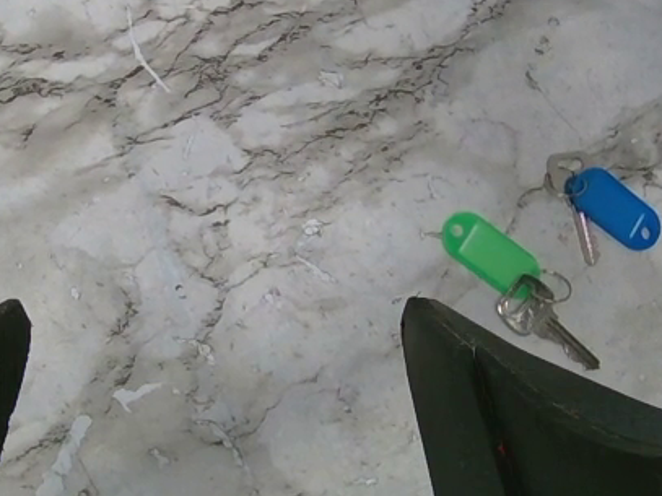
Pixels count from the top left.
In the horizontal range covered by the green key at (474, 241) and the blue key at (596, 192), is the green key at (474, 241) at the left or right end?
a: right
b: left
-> b
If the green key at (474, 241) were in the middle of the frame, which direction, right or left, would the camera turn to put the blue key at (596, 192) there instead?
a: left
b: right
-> b
